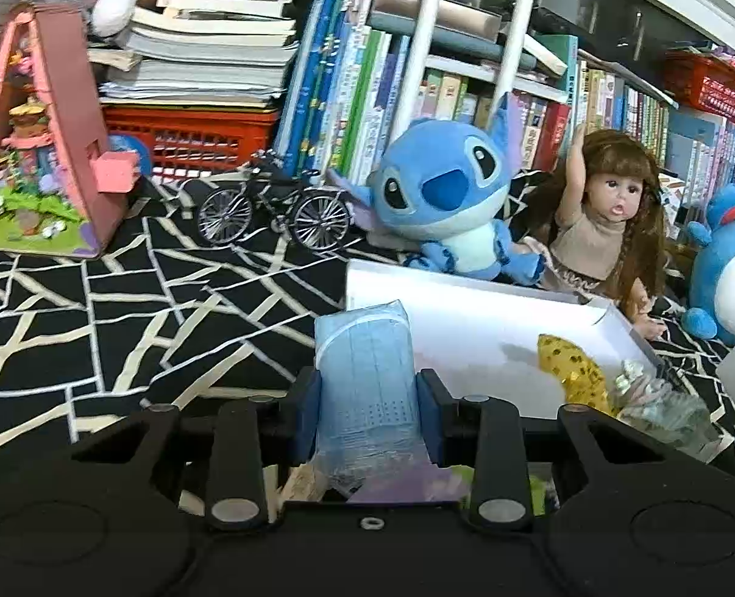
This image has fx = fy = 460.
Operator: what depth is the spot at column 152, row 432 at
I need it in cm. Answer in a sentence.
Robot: In camera coordinates, the spot at column 152, row 432 has a depth of 8.1 centimeters.
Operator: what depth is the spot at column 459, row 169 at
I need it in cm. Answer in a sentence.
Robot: In camera coordinates, the spot at column 459, row 169 has a depth of 42.0 centimeters.
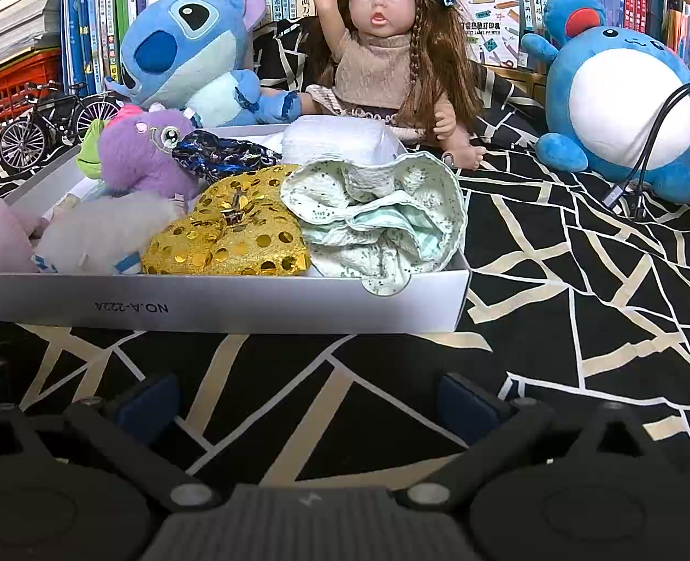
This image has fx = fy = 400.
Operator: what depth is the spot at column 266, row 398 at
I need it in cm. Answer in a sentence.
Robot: In camera coordinates, the spot at column 266, row 398 has a depth of 15.0 centimeters.
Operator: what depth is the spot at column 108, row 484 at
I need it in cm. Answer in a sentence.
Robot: In camera coordinates, the spot at column 108, row 484 has a depth of 5.1 centimeters.
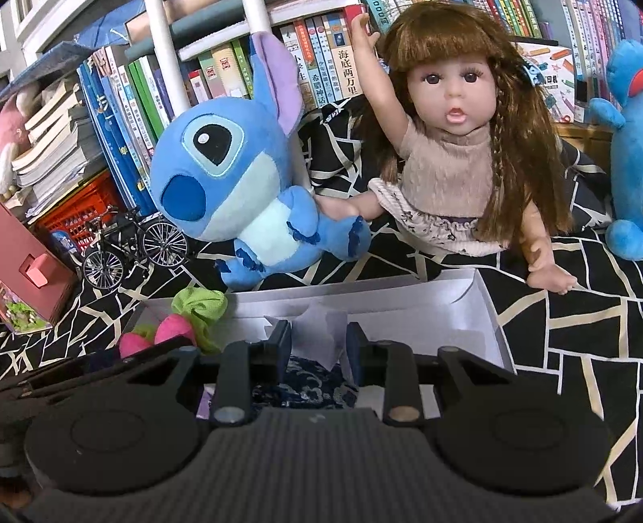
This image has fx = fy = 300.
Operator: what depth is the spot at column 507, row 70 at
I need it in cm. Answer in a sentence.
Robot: In camera coordinates, the spot at column 507, row 70 has a depth of 15.1 centimeters.
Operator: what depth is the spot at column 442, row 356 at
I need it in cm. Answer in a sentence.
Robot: In camera coordinates, the spot at column 442, row 356 has a depth of 8.2 centimeters.
